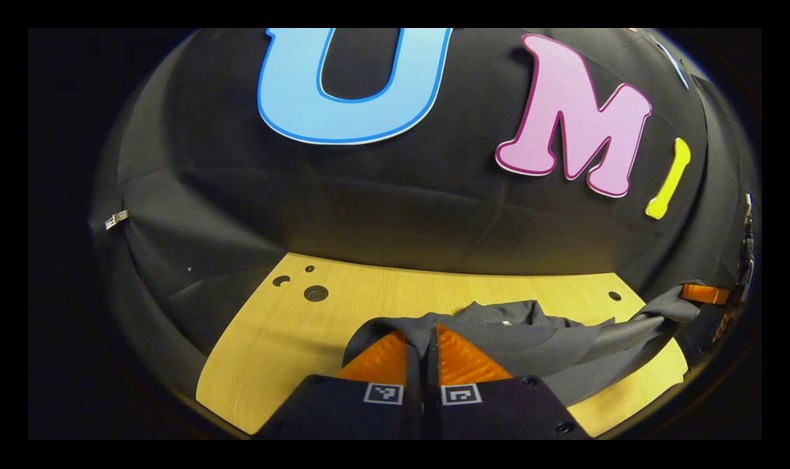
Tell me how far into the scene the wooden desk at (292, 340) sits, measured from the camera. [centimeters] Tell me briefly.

33.1 cm from the camera.

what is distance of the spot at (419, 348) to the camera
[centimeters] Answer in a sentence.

The depth is 10.6 cm.

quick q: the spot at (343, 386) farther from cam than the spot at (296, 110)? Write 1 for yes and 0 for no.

0

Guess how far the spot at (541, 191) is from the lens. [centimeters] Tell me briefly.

Maybe 34.6 cm.

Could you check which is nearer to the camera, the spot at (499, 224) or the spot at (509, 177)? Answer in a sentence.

The spot at (509, 177) is closer to the camera.

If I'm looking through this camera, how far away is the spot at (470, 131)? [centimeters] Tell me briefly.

29.1 cm.

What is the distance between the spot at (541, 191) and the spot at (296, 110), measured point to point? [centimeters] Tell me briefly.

roughly 44.8 cm

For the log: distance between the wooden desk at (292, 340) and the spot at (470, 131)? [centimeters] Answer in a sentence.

It comes to 49.5 cm.

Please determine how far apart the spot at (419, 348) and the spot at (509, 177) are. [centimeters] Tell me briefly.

Looks like 34.4 cm.

